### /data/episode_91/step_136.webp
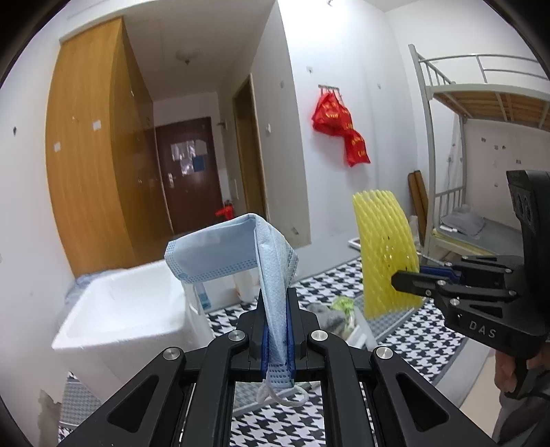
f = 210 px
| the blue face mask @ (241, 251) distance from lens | 133 mm |
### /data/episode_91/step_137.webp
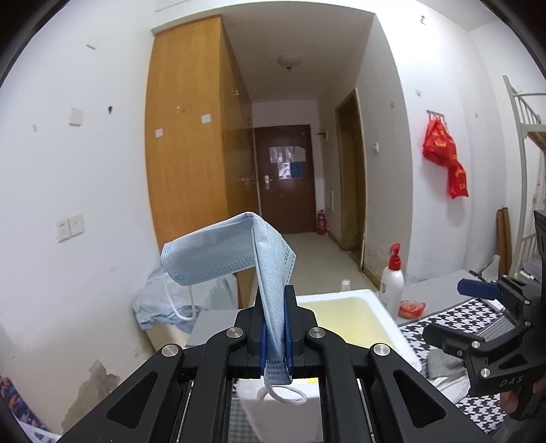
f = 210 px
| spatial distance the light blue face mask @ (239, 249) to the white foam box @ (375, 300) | 222 mm |
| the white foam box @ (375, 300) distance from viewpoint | 263 mm |
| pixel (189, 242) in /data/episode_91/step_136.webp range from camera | 134 mm |
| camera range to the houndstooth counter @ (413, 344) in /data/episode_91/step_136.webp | 254 mm |
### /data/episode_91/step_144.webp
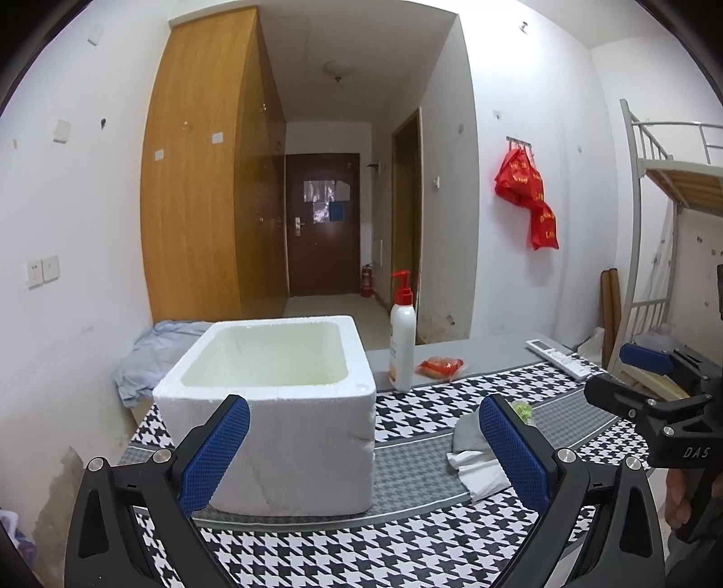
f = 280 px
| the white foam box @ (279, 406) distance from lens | 176 mm |
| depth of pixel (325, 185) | 3481 mm |
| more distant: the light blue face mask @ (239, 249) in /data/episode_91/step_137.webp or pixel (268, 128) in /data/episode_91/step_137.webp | pixel (268, 128) in /data/episode_91/step_137.webp |
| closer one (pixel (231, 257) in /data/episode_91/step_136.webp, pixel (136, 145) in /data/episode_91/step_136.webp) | pixel (231, 257) in /data/episode_91/step_136.webp |
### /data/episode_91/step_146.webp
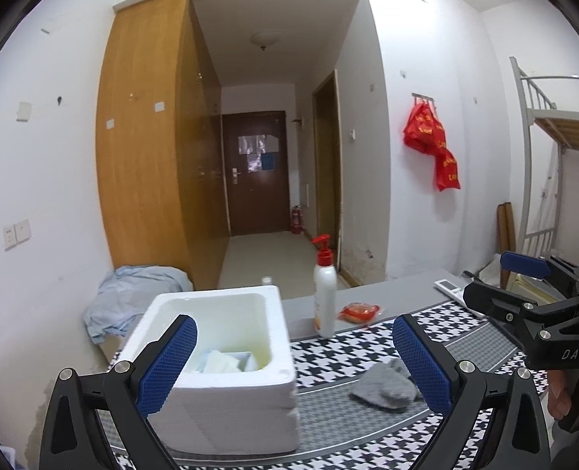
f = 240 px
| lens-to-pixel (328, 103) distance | 2455 mm |
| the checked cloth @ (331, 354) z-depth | 379 mm |
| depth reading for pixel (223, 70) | 2609 mm |
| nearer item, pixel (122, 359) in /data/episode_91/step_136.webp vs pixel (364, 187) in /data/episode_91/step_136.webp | pixel (122, 359) in /data/episode_91/step_136.webp |
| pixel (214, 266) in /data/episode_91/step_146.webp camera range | 2158 mm |
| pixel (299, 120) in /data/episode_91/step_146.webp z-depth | 3230 mm |
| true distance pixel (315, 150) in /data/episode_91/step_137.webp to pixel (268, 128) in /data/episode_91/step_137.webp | 940 mm |
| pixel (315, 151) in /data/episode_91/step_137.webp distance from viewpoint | 3541 mm |
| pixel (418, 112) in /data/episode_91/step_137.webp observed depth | 1021 mm |
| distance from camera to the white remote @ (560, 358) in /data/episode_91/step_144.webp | 490 mm |
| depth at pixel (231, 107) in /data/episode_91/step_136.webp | 2544 mm |
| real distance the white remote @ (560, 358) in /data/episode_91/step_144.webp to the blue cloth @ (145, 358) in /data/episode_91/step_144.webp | 1504 mm |
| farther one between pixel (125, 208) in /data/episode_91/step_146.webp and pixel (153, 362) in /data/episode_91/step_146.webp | pixel (125, 208) in /data/episode_91/step_146.webp |
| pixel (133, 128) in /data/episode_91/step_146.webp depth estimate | 1082 mm |
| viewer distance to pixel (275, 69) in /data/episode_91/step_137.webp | 2061 mm |
